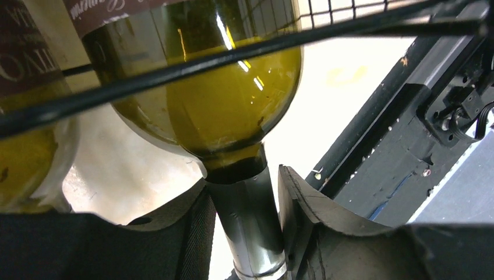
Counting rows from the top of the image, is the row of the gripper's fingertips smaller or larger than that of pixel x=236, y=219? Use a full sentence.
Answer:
The row number is smaller for the gripper's fingertips.
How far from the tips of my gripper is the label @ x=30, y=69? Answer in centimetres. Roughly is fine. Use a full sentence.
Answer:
From the fingertips, the distance to the label @ x=30, y=69 comes to 11cm.
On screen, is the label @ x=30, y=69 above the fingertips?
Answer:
Yes.
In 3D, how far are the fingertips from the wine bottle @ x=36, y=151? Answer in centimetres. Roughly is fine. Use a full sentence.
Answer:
The wine bottle @ x=36, y=151 lies roughly 10cm from the fingertips.
